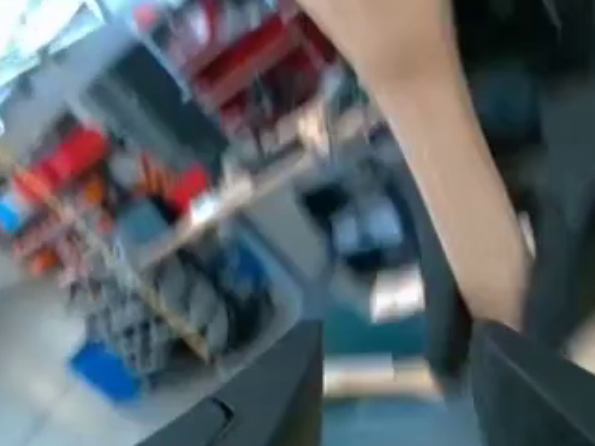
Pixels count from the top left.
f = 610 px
In camera coordinates, the pale wooden utensil seen at (394, 73) has a depth of 0.13 m.
From pixel (60, 155) to the pale wooden utensil seen at (394, 73) it is 3.15 m.
Between pixel (114, 53) and pixel (243, 94), the distance is 1.05 m.
